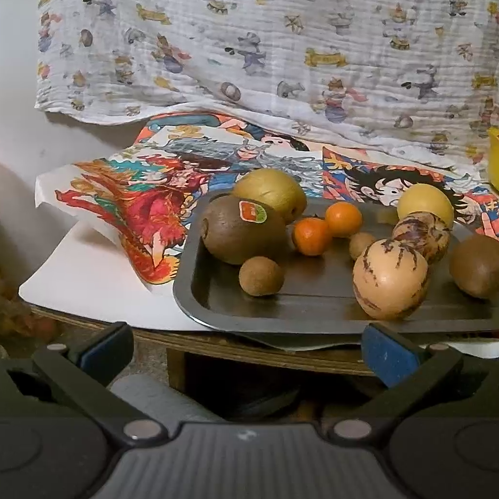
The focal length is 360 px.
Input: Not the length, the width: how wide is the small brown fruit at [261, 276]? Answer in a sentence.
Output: From the image, the width of the small brown fruit at [261, 276] is estimated at 3.0 centimetres.
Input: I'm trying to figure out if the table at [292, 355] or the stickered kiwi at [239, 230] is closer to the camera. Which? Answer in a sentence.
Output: Of the table at [292, 355] and the stickered kiwi at [239, 230], the shallower in depth is the table.
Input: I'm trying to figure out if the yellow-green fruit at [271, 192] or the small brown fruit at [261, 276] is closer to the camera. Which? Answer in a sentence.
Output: Between the small brown fruit at [261, 276] and the yellow-green fruit at [271, 192], the nearer to the camera turns out to be the small brown fruit.
